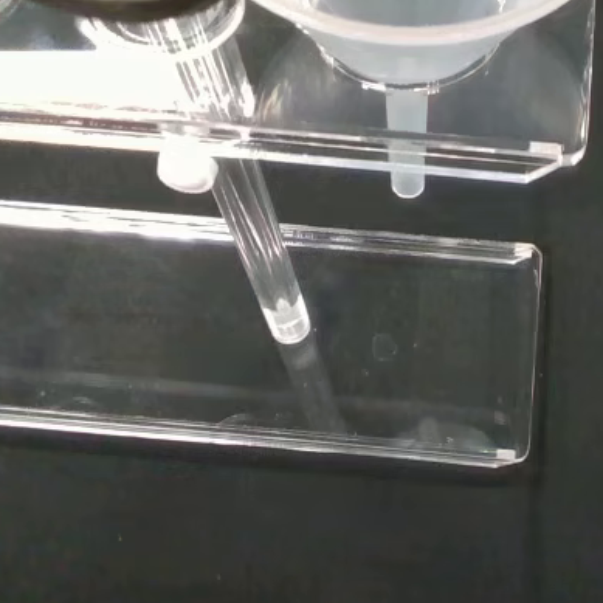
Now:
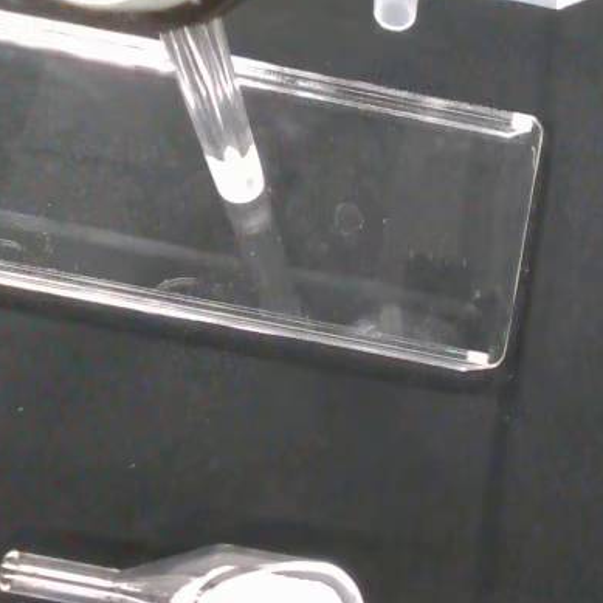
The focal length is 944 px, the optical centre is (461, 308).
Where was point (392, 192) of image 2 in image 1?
[419, 320]
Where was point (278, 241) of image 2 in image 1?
[324, 372]
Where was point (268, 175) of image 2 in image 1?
[313, 318]
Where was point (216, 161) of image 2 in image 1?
[269, 311]
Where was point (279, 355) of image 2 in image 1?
[336, 470]
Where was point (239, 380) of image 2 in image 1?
[304, 495]
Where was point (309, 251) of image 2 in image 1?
[353, 378]
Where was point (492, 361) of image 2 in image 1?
[519, 456]
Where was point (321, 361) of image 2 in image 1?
[372, 471]
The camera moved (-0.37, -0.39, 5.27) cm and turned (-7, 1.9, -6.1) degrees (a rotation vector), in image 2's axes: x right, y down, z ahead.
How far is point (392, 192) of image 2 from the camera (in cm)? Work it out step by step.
Match in image 1: (419, 320)
Lens distortion: small
Without the rotation = (419, 320) rotated by (7, -1.9, 6.1) degrees = (392, 198)
Shift in y = 198 - 192 = 6 px, too small to triangulate
Depth by eye ≈ 33.3 cm
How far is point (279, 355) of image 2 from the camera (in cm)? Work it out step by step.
Match in image 1: (336, 470)
Lens distortion: small
Without the rotation = (336, 470) rotated by (7, -1.9, 6.1) degrees = (295, 338)
Shift in y = 338 - 355 = -17 px
Pixels from centre = 338 - 308 = 30 px
Depth = (focal length * move down - pixels from centre * move ahead) / shift = (944 * (-0.39) - 30 * 5.27) / (-17) = (-368.16 - 158.1) / (-17) = -526.26 / (-17) = 31.0 cm
